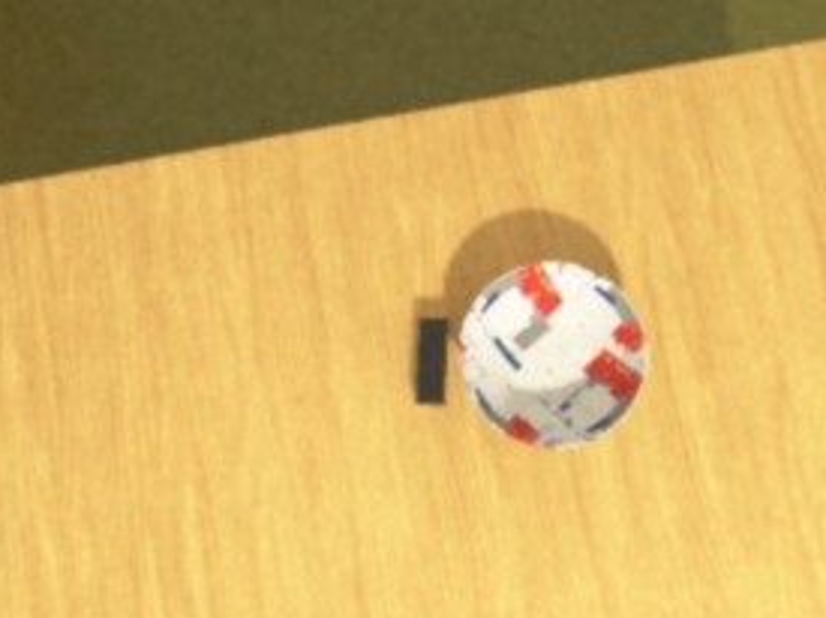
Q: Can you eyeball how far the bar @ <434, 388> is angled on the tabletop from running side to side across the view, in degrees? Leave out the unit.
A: 87
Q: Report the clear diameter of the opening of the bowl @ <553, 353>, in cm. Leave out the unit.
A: 16.0
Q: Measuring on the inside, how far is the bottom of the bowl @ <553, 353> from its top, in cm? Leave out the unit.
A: 4.9
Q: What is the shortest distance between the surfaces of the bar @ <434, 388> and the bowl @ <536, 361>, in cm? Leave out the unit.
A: 2.7
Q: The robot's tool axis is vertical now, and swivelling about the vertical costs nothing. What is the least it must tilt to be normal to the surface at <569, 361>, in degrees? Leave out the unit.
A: 0
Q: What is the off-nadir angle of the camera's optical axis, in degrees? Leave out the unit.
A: 11
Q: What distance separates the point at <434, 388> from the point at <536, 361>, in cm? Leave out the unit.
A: 9.7
